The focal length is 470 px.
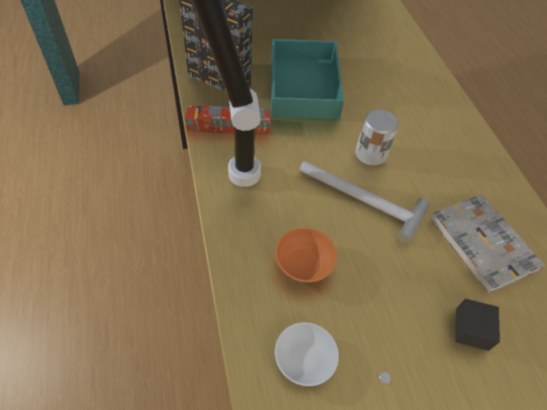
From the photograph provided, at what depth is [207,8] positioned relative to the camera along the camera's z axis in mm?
690

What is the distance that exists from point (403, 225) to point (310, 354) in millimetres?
333

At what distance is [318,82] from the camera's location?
124.3 centimetres

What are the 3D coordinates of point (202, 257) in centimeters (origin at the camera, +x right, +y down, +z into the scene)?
(-28.4, 21.2, 187.2)

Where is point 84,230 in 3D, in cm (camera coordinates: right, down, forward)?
(-78.9, 10.5, 191.7)

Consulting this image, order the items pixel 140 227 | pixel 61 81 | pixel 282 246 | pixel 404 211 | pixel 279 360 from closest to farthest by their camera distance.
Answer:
1. pixel 279 360
2. pixel 282 246
3. pixel 404 211
4. pixel 140 227
5. pixel 61 81

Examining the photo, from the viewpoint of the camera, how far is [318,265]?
36.10 inches

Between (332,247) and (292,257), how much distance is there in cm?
8.2

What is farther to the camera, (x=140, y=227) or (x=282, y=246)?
(x=140, y=227)

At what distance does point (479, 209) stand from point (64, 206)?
5.444ft

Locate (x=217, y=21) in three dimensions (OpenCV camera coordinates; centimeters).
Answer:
(-8.6, -28.0, 71.1)

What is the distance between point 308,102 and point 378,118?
18.8 centimetres

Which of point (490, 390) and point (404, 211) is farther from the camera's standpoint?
point (404, 211)

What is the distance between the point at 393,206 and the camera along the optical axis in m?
0.98

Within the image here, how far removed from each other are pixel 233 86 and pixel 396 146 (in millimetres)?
480

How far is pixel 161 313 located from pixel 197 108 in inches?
35.93

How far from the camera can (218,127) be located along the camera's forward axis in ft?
3.65

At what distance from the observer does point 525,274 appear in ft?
2.99

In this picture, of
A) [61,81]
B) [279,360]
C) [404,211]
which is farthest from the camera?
[61,81]

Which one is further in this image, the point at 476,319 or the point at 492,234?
the point at 492,234

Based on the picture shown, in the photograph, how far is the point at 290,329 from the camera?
817mm

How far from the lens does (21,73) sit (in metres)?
2.47

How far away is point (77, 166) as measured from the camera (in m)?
2.12
